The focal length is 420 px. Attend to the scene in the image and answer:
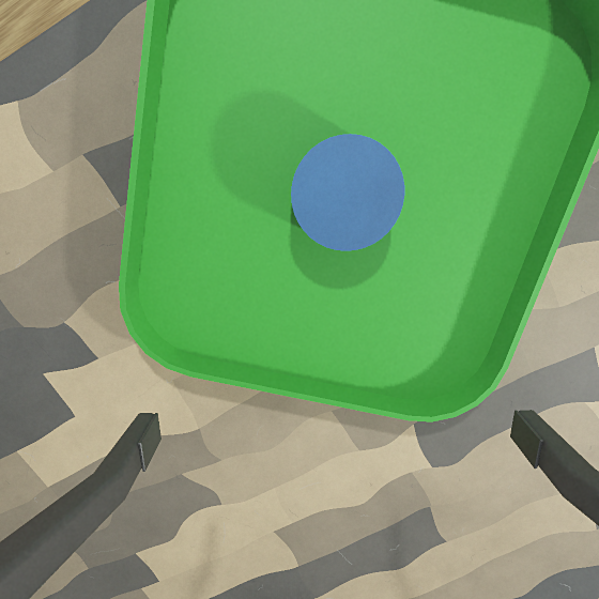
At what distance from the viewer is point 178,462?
1.013ft

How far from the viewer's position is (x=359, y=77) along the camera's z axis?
0.230 meters

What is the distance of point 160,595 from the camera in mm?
348

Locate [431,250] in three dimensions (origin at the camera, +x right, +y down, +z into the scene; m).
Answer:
(0.082, -0.030, 0.258)

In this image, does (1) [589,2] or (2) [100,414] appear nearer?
(1) [589,2]

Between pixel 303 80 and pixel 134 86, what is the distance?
0.095 meters

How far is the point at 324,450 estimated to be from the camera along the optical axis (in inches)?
12.02

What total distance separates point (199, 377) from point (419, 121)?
0.656 ft

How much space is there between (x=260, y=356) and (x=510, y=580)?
11.13 inches

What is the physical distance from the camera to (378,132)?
0.238m

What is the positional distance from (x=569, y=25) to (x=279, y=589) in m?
0.436

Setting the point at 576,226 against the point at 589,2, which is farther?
the point at 576,226

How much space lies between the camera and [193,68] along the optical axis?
0.751ft

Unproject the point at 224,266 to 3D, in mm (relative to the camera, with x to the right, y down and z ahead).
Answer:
(-47, -20, 262)

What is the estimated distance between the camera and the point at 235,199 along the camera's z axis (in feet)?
0.818

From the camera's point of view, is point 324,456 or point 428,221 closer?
point 428,221

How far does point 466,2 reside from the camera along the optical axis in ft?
0.719

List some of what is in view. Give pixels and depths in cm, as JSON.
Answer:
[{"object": "tray", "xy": [457, 239], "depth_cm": 25.6}, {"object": "cylinder", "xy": [348, 192], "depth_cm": 21.9}]
